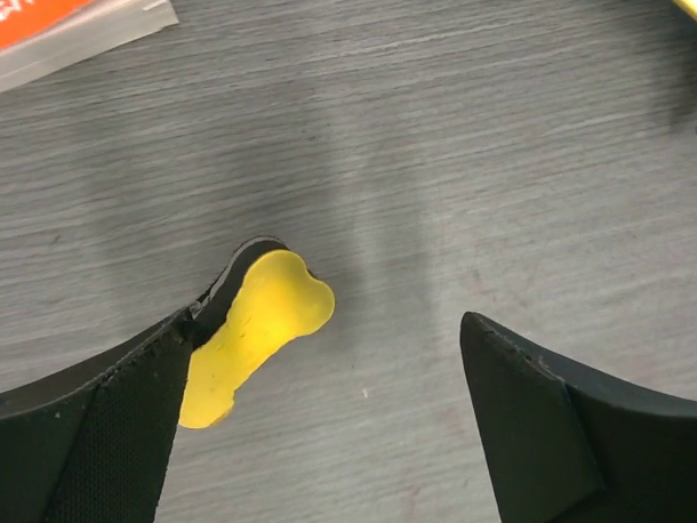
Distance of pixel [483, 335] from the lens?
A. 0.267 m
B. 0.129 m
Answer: B
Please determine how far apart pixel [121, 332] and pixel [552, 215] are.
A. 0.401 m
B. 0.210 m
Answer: B
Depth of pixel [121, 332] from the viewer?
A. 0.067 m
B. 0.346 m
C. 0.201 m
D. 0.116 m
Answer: C
